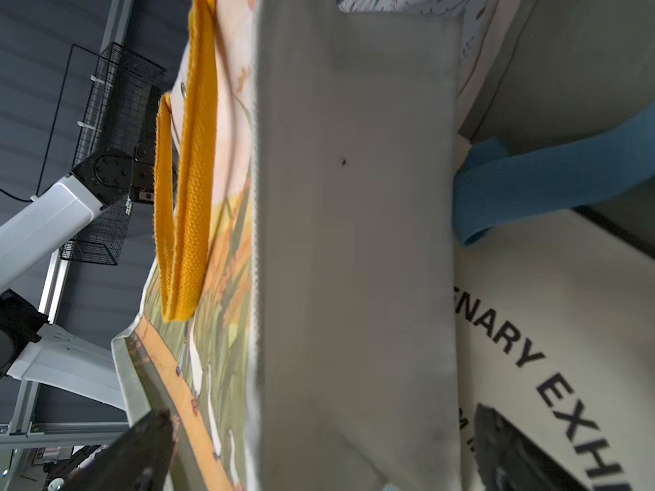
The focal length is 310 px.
how much do i slide the jaws over and up or down so they're lined up on the blue strap @ (614, 144)
I need it in m. 0.100 to the right, 0.070 up
How would the gripper need to translate, in its own coordinates, for its tips to touch the lettered bag @ (614, 335), in m? 0.104 to the right, 0.012 up, 0.025 forward
how far is the blue strap @ (614, 144) in front of gripper along the direction its pointing
I need it in m. Leave out the unit. 0.050
